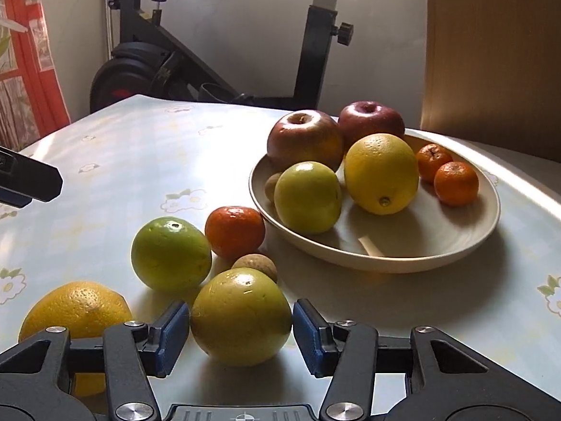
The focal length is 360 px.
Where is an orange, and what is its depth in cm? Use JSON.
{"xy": [454, 181], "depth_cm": 23.7}
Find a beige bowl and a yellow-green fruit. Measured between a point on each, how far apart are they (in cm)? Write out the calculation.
Beige bowl: pixel (428, 235), depth: about 22.9 cm
Yellow-green fruit: pixel (239, 315), depth: about 12.2 cm
Offset in the image plane: about 13.5 cm
Depth offset = 22.9 - 12.2 = 10.7 cm
Total distance = sqrt(offset in the image plane^2 + depth offset^2) = sqrt(13.5^2 + 10.7^2) = 17.2 cm
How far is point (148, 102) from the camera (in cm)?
61.3
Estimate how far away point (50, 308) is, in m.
0.138
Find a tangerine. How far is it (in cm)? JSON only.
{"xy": [431, 155], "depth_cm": 27.2}
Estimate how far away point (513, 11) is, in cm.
27.9
